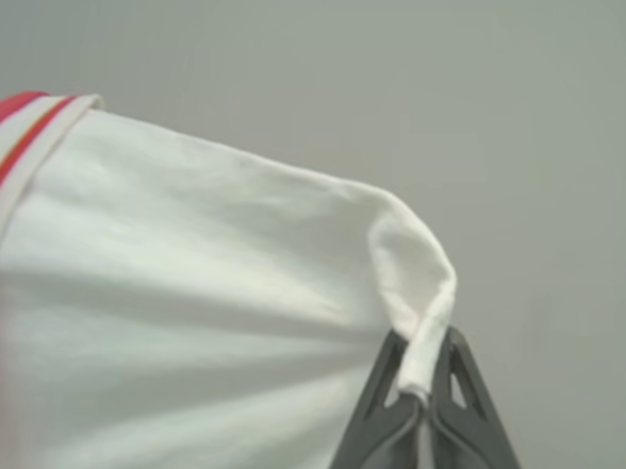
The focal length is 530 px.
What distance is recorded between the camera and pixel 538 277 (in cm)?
28.7

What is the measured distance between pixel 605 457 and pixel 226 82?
1.062ft

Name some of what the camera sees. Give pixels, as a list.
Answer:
- garment (152,358)

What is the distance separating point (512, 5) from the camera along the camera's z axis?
280 mm

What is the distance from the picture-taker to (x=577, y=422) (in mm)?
292

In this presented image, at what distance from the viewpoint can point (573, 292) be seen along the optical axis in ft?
0.93

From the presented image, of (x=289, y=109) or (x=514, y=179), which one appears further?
(x=289, y=109)

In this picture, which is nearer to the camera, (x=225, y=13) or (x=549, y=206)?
(x=549, y=206)

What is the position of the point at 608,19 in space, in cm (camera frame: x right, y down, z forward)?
(15.7, -11.6, 26.7)

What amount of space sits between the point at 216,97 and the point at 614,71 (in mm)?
224

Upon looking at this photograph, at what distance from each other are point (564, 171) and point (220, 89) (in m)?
0.20

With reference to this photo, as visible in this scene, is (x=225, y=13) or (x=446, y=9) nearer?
(x=446, y=9)

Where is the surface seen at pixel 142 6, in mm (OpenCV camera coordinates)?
(-95, -128, 331)

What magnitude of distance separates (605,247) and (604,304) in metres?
0.03

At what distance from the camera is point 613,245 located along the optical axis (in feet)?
0.89

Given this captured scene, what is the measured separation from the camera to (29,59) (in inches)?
13.87

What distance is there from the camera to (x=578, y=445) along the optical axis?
0.29 m

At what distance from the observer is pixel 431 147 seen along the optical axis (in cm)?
29.7
